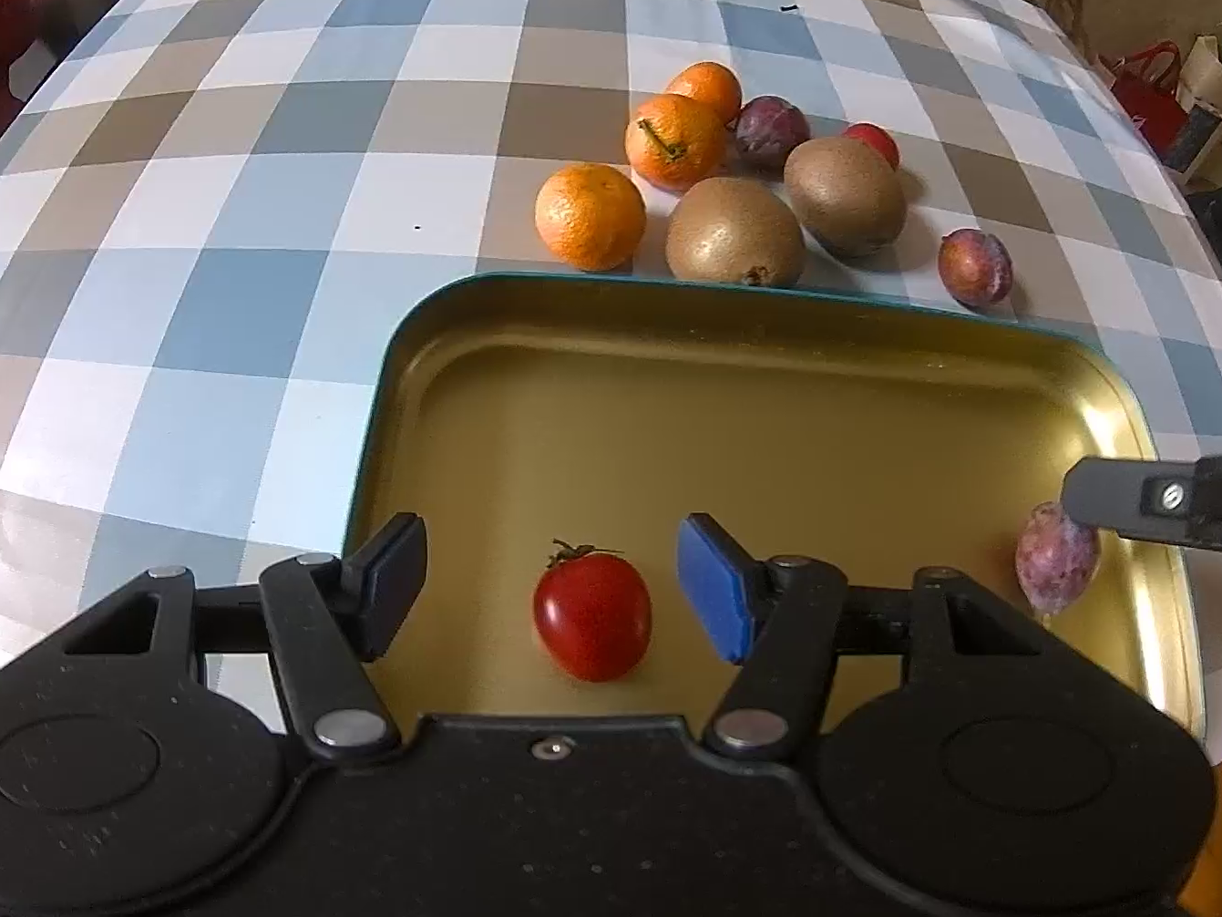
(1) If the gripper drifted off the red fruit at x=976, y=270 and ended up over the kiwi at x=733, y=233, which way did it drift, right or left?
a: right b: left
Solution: b
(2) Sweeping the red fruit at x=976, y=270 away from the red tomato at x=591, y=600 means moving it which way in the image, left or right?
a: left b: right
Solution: b
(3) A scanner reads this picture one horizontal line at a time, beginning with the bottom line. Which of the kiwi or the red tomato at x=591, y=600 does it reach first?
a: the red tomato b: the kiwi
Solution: a
